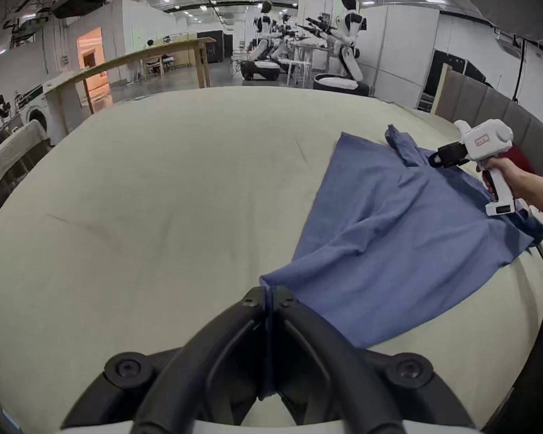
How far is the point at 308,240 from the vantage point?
0.210m

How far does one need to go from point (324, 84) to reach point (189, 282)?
8.249ft

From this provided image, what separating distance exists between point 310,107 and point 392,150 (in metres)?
0.305

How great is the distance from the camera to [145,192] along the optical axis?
0.819 feet

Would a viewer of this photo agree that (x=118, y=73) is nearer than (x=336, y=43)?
No

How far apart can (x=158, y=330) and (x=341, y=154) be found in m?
0.373

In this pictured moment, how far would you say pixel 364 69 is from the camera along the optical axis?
2575 millimetres

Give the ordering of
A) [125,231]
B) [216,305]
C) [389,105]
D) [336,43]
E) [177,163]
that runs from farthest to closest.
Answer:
[336,43]
[389,105]
[177,163]
[125,231]
[216,305]

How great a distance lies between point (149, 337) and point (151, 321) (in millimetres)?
15

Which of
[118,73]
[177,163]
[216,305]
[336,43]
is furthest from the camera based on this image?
[118,73]

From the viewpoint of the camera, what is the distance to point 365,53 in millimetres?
2367

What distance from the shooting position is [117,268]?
0.166 m

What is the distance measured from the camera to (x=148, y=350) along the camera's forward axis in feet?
0.392

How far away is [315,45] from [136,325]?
158.01 inches

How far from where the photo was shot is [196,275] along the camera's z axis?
0.174 m

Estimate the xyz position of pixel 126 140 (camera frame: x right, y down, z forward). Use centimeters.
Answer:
(-36.3, -18.5, 37.9)

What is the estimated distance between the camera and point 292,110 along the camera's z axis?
52.0cm

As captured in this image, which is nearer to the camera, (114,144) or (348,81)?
(114,144)

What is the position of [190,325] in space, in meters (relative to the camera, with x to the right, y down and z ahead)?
(-0.067, 0.092, 0.142)

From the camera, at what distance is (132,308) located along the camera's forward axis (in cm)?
14.2

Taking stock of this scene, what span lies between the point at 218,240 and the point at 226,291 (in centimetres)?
5.9

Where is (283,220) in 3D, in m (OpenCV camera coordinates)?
(0.014, 0.004, 0.228)

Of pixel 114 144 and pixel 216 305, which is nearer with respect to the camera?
pixel 216 305
